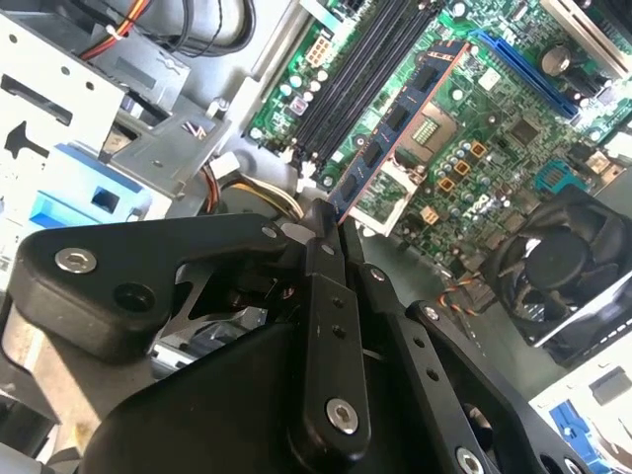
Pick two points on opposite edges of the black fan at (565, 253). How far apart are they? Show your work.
Physical size ≈ 9.1 cm
Edge pixels: (501, 300), (618, 215)
Size in pixels = √((618 - 501)² + (300 - 215)²) = 145 px
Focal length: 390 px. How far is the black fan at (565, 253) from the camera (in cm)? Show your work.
Depth = focal length × physical size / size in pixels = 390 × 9.1 / 145 = 24.5 cm
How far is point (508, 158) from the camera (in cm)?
32.6
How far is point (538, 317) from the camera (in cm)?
24.9
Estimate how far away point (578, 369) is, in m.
0.230
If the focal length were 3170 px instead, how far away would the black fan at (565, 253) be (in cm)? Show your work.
Depth = focal length × physical size / size in pixels = 3170 × 9.1 / 145 = 198.9 cm
